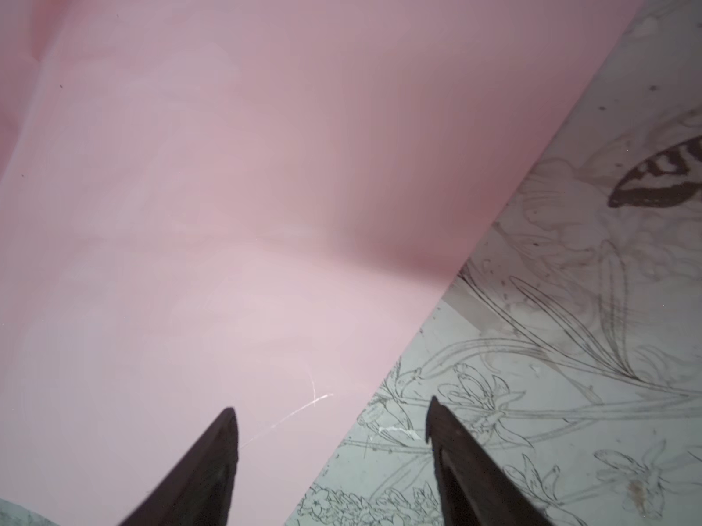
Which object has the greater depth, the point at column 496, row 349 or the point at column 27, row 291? point at column 27, row 291
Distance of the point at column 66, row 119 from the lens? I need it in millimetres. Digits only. 175
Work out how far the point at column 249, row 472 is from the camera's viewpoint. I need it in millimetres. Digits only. 191
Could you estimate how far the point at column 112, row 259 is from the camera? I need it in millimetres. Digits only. 184
